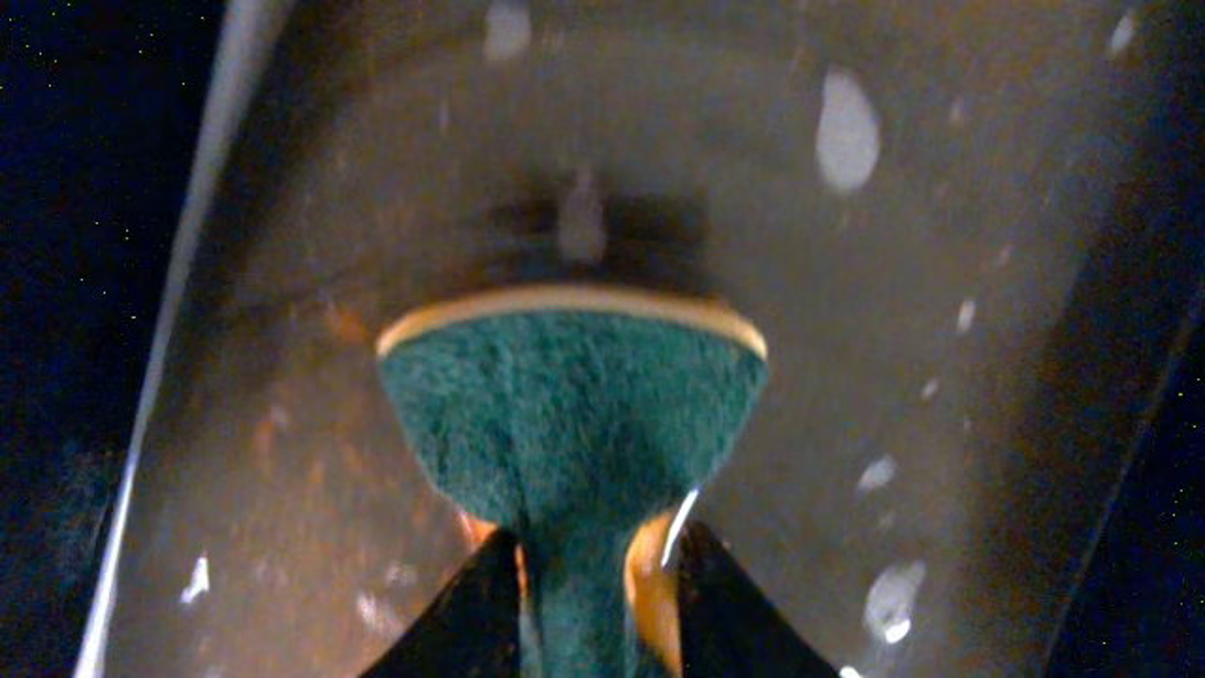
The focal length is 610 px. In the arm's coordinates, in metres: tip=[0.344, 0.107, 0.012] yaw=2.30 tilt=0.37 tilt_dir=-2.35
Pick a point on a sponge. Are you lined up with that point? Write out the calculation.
Sponge: pixel (569, 403)
Going straight down, the gripper lands at: (599, 556)
Gap right in the picture ~ -0.004 m
Gap up in the picture ~ 0.025 m
Picture right, in the arm's axes = (cos(yaw), sin(yaw)) = (cos(2.30), sin(2.30)) = (-0.666, 0.746)
Picture up, in the arm's axes = (-sin(yaw), cos(yaw)) = (-0.746, -0.666)
Move = gap right * picture right + gap up * picture up = -0.004 * (-0.666, 0.746) + 0.025 * (-0.746, -0.666) = (-0.016, -0.020) m
Goal = tip + move = (0.344, 0.107) + (-0.016, -0.020) = (0.328, 0.087) m
Length of the move = sqrt((-0.016)**2 + (-0.020)**2) = 0.026 m
Lined up (within 0.02 m)? 0.026 >= 0.02, so no
